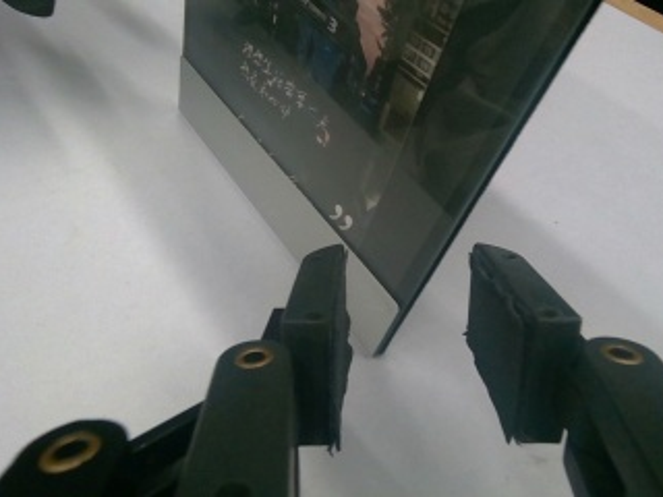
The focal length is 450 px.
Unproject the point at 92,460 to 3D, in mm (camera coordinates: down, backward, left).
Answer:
(25, -55, 28)

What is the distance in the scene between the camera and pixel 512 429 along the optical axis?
74 millimetres

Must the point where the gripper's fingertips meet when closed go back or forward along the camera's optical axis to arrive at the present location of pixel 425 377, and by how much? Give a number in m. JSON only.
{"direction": "forward", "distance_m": 0.039}

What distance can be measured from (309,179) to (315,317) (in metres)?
0.09

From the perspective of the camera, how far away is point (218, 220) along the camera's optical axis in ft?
0.60

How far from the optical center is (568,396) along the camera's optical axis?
0.07 m

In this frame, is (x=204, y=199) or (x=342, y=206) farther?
(x=204, y=199)

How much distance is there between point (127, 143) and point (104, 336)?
92 millimetres

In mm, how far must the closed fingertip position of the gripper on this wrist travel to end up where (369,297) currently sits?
33

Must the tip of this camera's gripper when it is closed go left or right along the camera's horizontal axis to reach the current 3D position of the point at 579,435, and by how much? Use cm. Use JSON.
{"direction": "right", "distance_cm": 2.0}

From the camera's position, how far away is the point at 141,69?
0.24 m

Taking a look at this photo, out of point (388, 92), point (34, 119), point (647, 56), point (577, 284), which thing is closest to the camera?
point (388, 92)

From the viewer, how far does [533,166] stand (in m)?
0.22

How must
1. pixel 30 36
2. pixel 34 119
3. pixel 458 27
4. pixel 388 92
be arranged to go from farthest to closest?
pixel 30 36 → pixel 34 119 → pixel 388 92 → pixel 458 27

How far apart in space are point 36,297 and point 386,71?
135 mm

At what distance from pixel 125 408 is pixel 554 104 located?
262mm

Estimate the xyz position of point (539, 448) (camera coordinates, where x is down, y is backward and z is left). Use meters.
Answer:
(0.064, -0.139, -0.067)

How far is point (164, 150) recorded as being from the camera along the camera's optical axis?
0.667 feet

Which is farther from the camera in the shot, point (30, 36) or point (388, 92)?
point (30, 36)

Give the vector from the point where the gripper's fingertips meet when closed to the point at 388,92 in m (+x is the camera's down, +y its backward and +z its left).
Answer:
(-0.049, -0.005, 0.004)

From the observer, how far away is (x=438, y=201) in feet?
0.37

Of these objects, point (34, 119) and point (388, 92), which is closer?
point (388, 92)

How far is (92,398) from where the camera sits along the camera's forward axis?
14.0 centimetres

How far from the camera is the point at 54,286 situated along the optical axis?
161 millimetres

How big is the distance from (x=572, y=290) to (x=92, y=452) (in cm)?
17.5

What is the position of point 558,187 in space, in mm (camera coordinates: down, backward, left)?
(-30, -213, -112)

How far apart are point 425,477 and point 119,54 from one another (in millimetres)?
245
